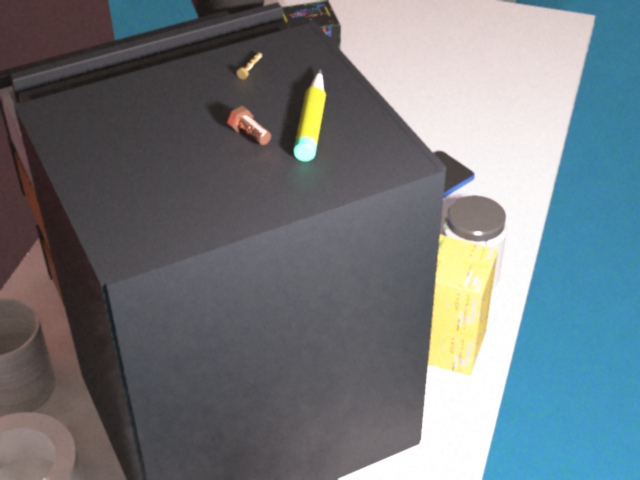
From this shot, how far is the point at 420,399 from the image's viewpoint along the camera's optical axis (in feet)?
3.50

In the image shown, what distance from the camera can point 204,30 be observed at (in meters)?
1.04

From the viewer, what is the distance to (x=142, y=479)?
95.2cm

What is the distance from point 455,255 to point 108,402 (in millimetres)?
380

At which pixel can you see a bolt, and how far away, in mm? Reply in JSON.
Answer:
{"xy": [248, 125], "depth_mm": 894}

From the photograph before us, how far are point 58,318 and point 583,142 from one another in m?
1.74

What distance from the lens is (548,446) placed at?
2.04m

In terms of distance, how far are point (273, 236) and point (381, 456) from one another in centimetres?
36.4

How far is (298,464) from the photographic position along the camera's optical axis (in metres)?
1.04

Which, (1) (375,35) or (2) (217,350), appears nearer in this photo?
(2) (217,350)

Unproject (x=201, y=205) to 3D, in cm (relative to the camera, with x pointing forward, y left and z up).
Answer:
(84.4, 9.1, 2.6)

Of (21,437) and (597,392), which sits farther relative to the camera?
(597,392)

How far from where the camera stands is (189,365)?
34.60 inches

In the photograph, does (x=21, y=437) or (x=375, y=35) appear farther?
(x=375, y=35)

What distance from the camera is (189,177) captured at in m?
0.87

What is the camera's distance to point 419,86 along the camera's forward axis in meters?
1.57

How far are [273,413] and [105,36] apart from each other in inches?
47.64

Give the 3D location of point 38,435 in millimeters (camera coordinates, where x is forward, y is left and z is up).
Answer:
(1086, 278, -193)
